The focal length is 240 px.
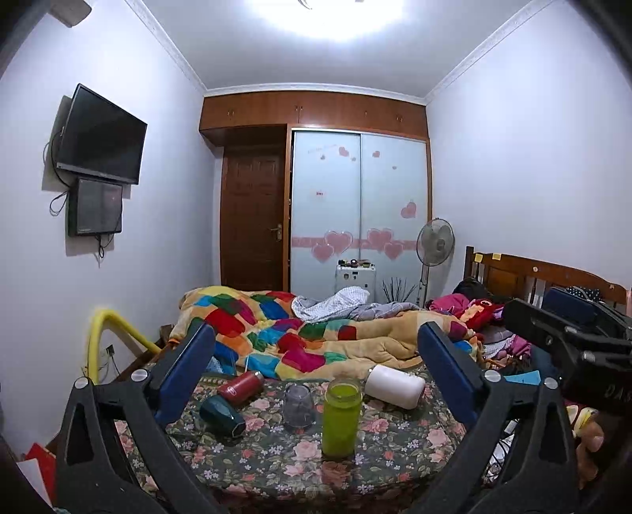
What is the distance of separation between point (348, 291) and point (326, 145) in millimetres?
1658

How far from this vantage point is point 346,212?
244.1cm

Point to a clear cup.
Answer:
(299, 407)

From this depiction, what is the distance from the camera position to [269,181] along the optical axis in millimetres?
2971

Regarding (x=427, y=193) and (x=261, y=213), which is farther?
(x=261, y=213)

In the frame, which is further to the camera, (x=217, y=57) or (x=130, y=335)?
(x=217, y=57)

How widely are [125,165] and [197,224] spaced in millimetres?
1470

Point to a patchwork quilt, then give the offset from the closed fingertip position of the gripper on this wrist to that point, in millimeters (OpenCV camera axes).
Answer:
(300, 340), offset (-64, 314, 821)

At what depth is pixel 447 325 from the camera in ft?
2.96

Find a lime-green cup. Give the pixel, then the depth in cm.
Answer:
[341, 418], 32.5 cm

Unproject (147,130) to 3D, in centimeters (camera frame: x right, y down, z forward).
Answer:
(-126.6, -93.2, 132.0)

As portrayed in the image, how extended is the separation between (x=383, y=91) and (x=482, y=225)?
181.7 cm

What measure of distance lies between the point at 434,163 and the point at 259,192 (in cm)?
214.4

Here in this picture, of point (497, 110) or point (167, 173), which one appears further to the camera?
point (167, 173)

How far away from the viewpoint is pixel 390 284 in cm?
249.1

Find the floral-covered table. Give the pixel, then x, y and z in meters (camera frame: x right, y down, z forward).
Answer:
[387,455], at (0.140, 0.394, 0.342)

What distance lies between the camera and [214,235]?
9.881 ft

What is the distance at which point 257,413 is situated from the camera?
1.544ft

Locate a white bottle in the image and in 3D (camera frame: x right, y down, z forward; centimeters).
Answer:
[395, 386], at (18.1, 30.0, 47.9)

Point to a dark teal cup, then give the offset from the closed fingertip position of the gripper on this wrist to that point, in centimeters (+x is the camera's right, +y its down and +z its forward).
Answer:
(222, 415), offset (-19.0, 29.0, 25.6)

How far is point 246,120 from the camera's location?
224.7 cm

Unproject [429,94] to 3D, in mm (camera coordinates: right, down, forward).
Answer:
(1265, -1792, 2062)

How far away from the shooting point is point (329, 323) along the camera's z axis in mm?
1106
